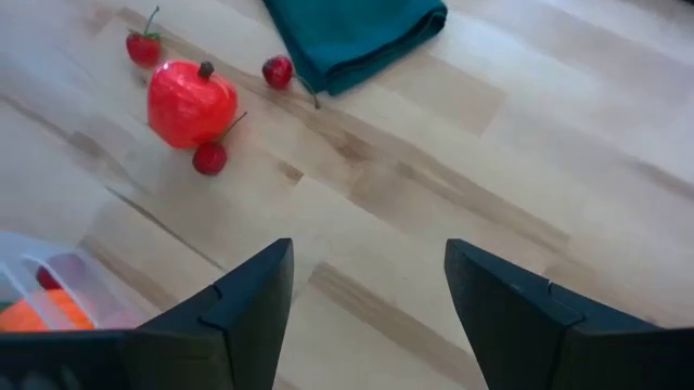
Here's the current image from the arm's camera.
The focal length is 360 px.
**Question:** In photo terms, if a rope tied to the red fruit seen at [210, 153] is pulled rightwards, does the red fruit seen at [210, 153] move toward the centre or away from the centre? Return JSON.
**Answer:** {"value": "toward the centre"}

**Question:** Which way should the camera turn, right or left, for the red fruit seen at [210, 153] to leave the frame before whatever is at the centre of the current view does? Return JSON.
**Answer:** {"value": "right"}

